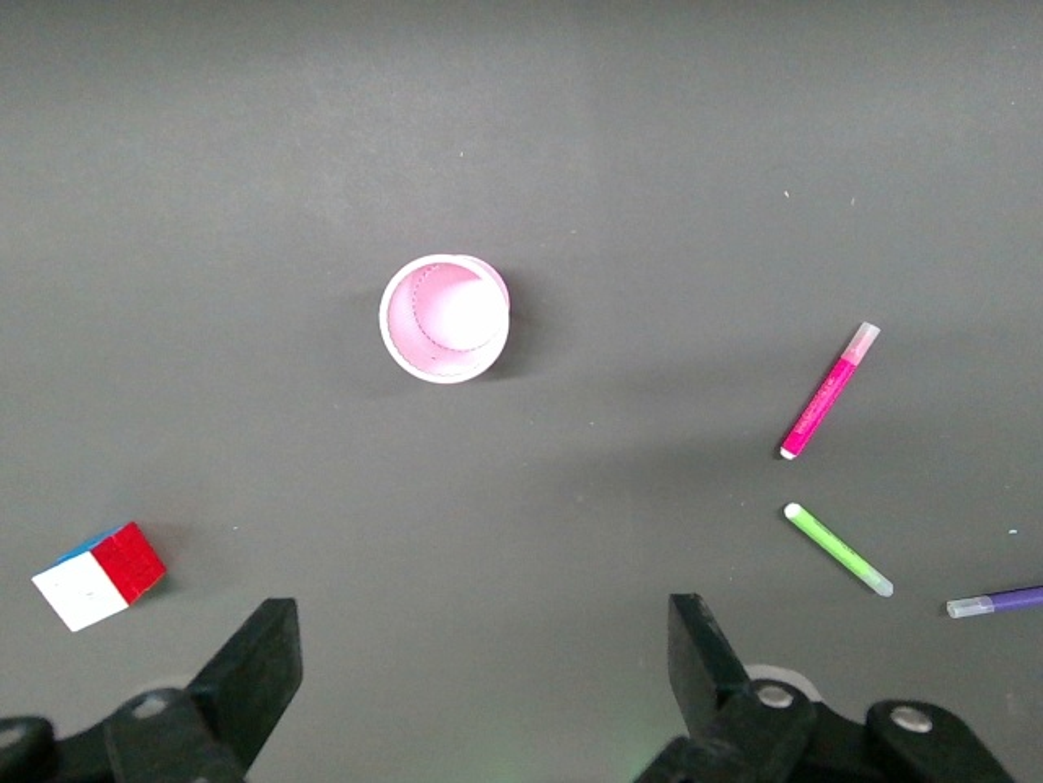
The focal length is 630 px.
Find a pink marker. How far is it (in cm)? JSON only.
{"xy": [867, 333], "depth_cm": 52.8}
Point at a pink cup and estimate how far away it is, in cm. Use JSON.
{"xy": [447, 302], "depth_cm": 53.2}
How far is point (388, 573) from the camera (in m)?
0.60
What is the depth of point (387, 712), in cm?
64.3
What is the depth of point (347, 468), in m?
0.57
